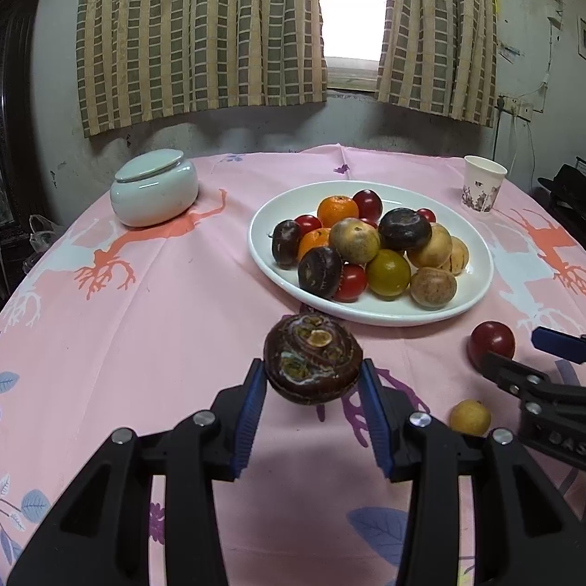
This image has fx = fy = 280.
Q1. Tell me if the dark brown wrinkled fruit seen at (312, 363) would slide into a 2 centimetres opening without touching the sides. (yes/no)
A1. No.

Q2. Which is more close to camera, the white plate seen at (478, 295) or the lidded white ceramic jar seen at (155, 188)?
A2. The white plate.

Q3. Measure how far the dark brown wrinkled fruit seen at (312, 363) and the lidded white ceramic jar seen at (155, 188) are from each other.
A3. 33.1 centimetres.

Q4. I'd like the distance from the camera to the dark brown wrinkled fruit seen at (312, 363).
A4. 10.7 centimetres.

